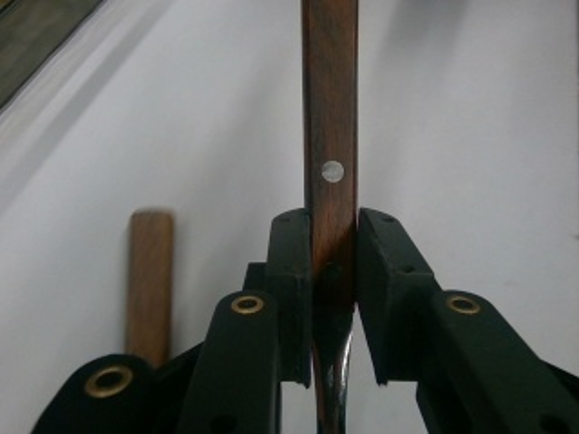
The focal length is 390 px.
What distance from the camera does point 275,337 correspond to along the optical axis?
61 millimetres

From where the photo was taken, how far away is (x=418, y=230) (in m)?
0.169

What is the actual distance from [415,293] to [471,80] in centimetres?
18.2

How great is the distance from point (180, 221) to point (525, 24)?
0.774ft

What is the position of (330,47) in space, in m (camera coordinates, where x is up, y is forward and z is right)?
(0.038, 0.088, 0.009)

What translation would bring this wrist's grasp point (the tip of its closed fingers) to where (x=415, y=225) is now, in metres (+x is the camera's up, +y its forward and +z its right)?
(0.004, 0.057, 0.043)

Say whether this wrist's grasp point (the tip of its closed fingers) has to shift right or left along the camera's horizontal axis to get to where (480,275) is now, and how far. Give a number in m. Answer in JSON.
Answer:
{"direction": "right", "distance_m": 0.068}

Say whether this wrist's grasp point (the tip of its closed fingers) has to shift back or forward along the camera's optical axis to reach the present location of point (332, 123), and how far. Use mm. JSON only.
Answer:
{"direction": "back", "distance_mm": 24}

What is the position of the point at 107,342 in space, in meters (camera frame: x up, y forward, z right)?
(-0.045, 0.139, -0.064)

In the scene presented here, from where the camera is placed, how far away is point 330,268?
0.301 ft

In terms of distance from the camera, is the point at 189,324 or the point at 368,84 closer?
the point at 189,324

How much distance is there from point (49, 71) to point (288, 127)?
11.8 cm

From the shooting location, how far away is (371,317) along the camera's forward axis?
3.16 inches

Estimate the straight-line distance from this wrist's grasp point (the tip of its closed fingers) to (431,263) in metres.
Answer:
0.070

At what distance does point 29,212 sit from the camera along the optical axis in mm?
158

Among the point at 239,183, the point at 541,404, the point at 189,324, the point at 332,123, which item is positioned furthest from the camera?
the point at 239,183

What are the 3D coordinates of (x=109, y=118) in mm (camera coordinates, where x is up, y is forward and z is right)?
(45, 181, -82)

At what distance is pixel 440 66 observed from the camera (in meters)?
0.214

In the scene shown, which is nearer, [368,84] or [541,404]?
[541,404]

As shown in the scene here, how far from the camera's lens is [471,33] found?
0.228 meters

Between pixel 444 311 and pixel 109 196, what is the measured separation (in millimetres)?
143

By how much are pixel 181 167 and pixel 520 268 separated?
0.152 metres

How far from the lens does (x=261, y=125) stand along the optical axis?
0.186 meters

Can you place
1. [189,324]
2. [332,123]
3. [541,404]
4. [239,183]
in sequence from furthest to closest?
[239,183], [189,324], [332,123], [541,404]

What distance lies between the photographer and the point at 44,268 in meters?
0.149

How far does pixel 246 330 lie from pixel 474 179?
15.7 centimetres

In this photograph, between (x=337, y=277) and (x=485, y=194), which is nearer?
(x=337, y=277)
